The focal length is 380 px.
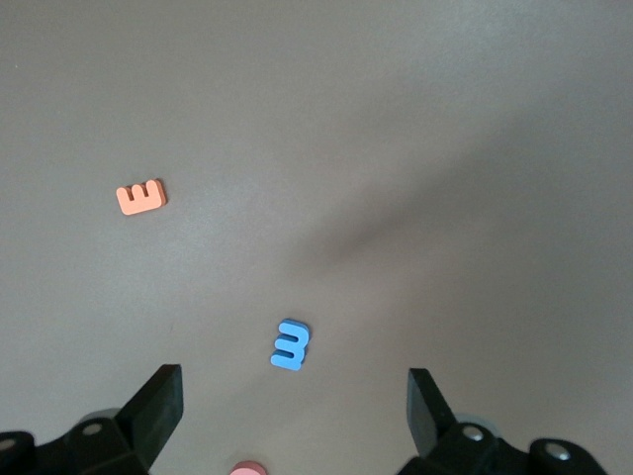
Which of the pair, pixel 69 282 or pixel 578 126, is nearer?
pixel 578 126

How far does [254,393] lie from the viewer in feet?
1.023

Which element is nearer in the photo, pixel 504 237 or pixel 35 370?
pixel 504 237

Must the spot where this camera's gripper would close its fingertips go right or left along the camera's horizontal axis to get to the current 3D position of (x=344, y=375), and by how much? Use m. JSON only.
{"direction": "right", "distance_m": 0.030}

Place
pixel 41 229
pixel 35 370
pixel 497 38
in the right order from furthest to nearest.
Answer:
pixel 35 370 > pixel 41 229 > pixel 497 38

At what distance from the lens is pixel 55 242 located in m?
0.295

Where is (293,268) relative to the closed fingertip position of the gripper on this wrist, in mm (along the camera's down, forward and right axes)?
(-42, 127, -10)

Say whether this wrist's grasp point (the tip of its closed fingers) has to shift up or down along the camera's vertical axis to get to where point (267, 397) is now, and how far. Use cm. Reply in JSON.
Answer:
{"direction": "down", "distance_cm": 6.5}

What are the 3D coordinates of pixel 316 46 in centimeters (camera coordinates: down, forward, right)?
(-13.4, 26.2, -0.3)

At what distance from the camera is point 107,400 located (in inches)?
12.55

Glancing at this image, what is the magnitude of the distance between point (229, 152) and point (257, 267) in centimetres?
8.7

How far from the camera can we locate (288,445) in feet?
1.048

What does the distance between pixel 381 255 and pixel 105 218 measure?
0.211 m

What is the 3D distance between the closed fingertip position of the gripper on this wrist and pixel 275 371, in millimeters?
151

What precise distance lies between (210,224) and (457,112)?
0.195 m

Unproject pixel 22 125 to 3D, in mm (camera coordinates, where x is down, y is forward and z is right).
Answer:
(-86, 279, -219)

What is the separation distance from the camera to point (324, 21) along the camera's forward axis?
0.849ft

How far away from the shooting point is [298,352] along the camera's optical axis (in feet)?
0.971

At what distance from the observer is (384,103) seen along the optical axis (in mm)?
267

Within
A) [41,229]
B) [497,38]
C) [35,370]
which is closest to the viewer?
[497,38]

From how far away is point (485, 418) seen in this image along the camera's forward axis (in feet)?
1.008

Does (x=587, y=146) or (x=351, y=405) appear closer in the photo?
(x=587, y=146)

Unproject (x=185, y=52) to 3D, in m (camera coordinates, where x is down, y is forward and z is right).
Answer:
(-0.132, 0.266, -0.094)

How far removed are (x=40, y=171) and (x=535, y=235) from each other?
371mm

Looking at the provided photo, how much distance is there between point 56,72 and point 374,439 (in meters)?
0.370

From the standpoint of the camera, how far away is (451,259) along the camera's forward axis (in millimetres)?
285

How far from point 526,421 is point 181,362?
11.14 inches
